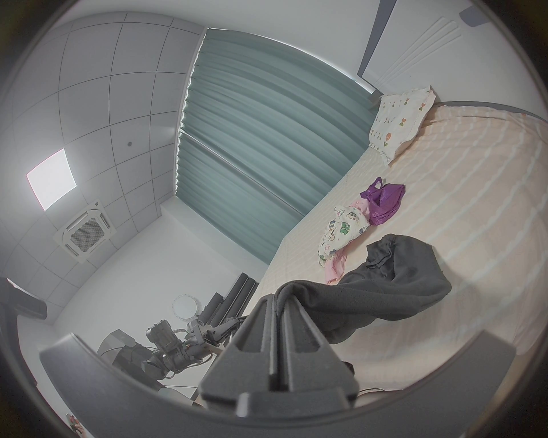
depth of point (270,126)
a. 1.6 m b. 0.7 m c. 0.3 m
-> a
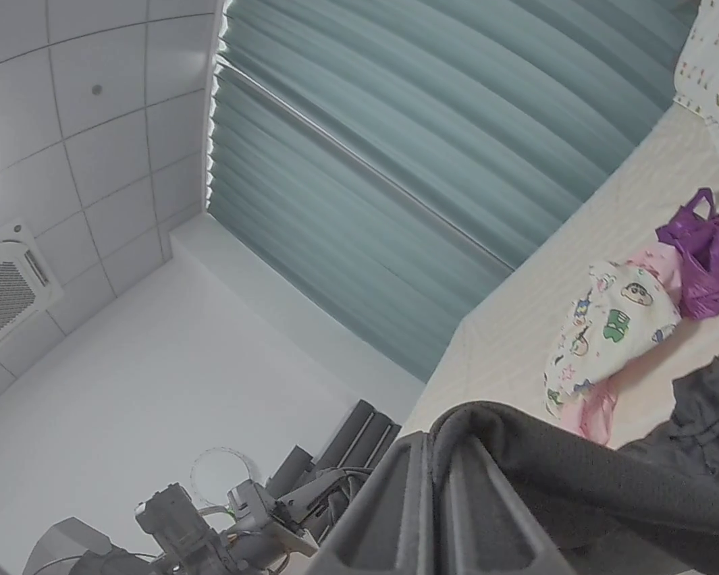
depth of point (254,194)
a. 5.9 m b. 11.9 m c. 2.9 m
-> c
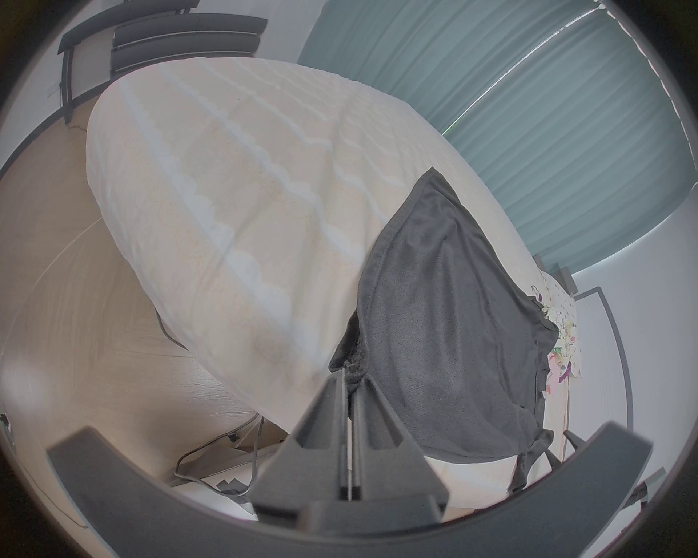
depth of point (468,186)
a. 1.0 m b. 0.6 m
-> b
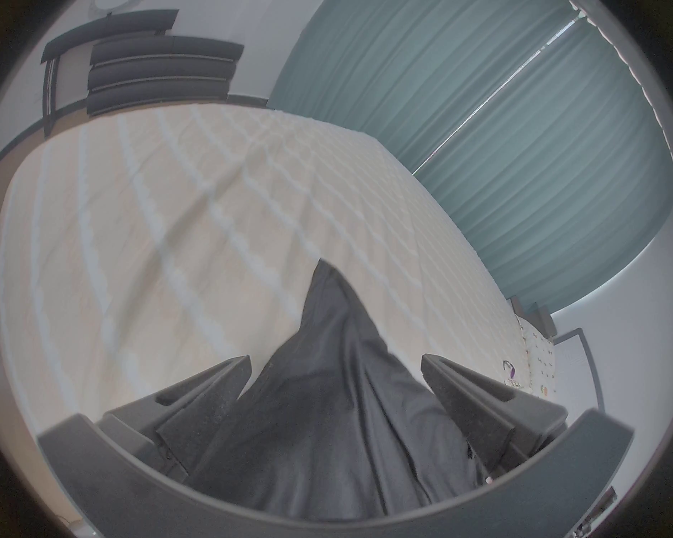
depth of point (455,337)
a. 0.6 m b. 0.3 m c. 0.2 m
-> b
